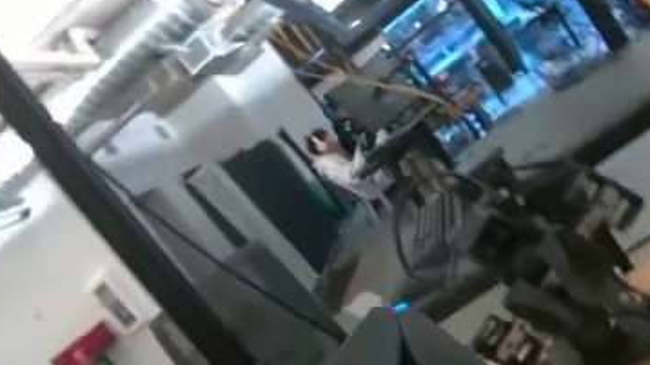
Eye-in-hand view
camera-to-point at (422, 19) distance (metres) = 4.7
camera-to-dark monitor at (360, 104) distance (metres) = 3.9
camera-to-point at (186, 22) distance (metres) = 4.9
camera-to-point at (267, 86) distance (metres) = 5.1
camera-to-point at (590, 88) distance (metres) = 1.2
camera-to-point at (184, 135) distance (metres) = 5.1
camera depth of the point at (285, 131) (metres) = 5.1
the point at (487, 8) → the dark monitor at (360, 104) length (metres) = 2.9
